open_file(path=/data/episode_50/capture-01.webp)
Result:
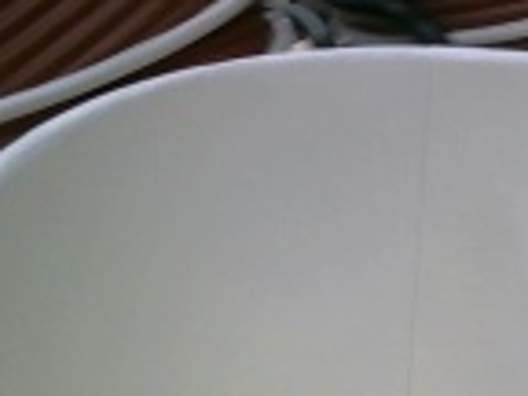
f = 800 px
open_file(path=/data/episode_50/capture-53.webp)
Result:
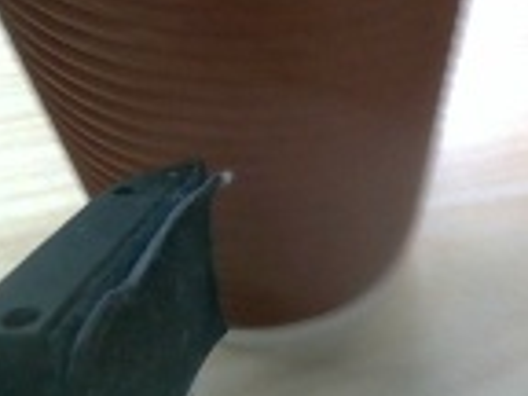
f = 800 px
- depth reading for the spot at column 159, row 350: 9 cm
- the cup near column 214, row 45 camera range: 11 cm
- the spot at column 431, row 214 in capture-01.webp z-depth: 9 cm
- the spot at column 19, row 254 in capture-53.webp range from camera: 19 cm
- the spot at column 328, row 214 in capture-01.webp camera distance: 9 cm
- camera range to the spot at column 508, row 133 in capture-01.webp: 9 cm
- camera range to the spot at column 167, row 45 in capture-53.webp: 11 cm
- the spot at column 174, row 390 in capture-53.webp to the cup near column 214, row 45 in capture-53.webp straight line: 5 cm
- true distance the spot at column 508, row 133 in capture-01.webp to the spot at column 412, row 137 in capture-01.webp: 1 cm
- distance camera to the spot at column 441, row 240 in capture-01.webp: 9 cm
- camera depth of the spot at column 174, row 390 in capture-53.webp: 9 cm
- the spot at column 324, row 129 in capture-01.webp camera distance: 9 cm
